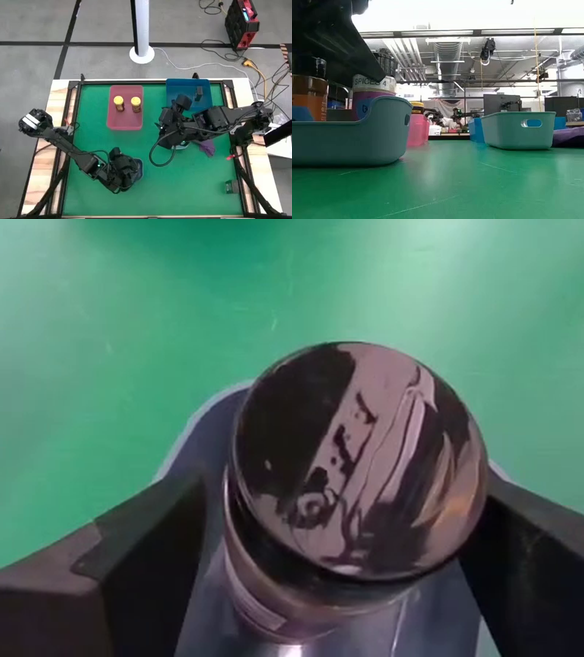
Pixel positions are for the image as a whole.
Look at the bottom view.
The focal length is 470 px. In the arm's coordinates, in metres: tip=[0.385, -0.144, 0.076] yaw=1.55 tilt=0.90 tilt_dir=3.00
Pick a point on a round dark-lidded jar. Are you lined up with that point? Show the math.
Round dark-lidded jar: pixel (357, 474)
Where the gripper would land, going straight down: (328, 480)
Offset right in the image ≈ -0.004 m
Offset up in the image ≈ -0.012 m
Image right, in the arm's axes = (cos(yaw), sin(yaw)) = (cos(1.55), sin(1.55)) = (0.021, 1.000)
Image up, in the arm's axes = (-sin(yaw), cos(yaw)) = (-1.000, 0.021)
Move = offset right · image right + offset up · image up = -0.004 · (0.021, 1.000) + (-0.012) · (-1.000, 0.021) = (0.012, -0.004) m
Target = tip + move = (0.385, -0.144) + (0.012, -0.004) = (0.397, -0.148) m
Length of the move = √(0.012² + (-0.004)²) = 0.013 m
Lined up (within 0.02 m)? 0.013 < 0.02, so yes
